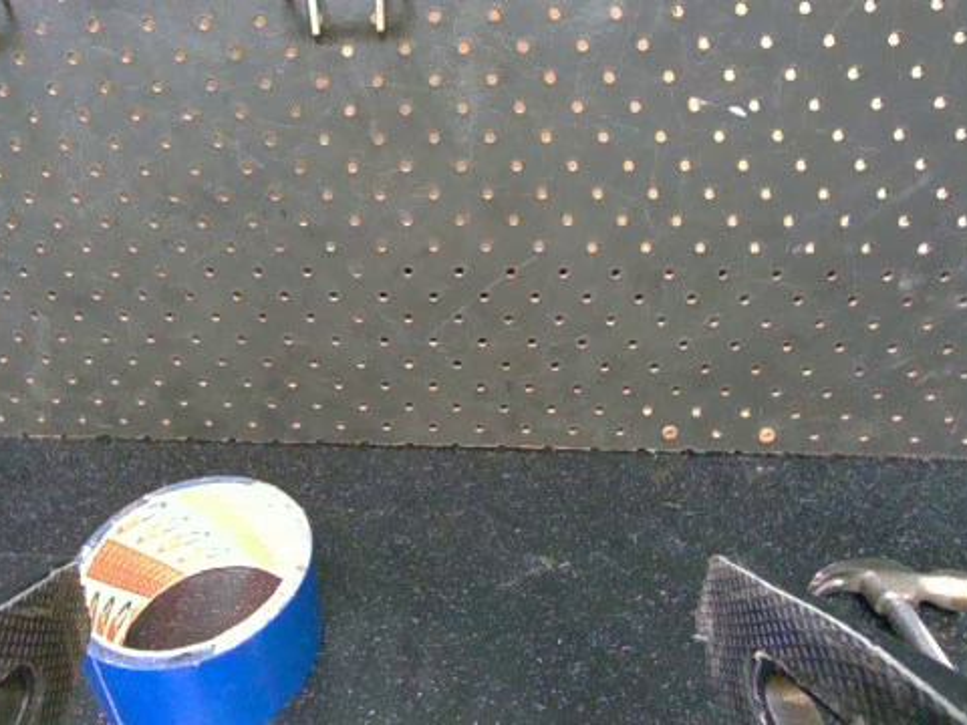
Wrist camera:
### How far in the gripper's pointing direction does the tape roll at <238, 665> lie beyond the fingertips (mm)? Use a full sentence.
The forward distance from the fingertips along the gripper's pointing direction to the tape roll at <238, 665> is 72 mm.

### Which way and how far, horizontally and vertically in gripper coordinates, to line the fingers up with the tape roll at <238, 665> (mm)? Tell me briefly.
You'd move 53 mm to the left and 117 mm down.

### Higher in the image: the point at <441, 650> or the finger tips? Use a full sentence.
In the image, the finger tips appear higher than the point at <441, 650>.

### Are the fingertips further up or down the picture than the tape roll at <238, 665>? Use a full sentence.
In the picture, the fingertips appear further up.

